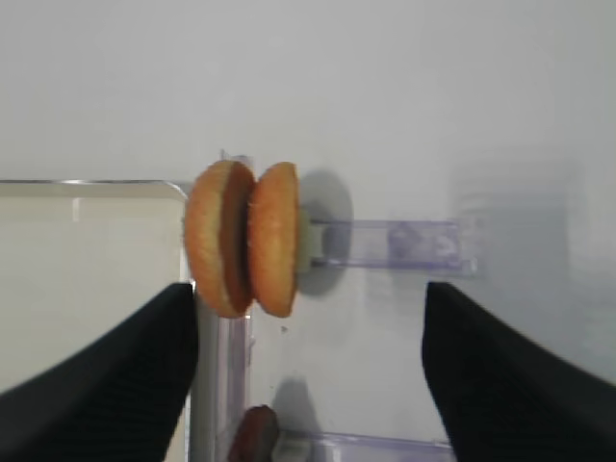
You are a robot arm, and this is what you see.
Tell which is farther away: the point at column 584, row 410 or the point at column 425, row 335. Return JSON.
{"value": "point at column 425, row 335"}
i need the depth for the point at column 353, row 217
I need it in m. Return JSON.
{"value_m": 0.334}
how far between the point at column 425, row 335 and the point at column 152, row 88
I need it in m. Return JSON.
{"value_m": 0.321}
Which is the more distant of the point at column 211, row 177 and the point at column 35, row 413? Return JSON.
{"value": "point at column 211, row 177"}
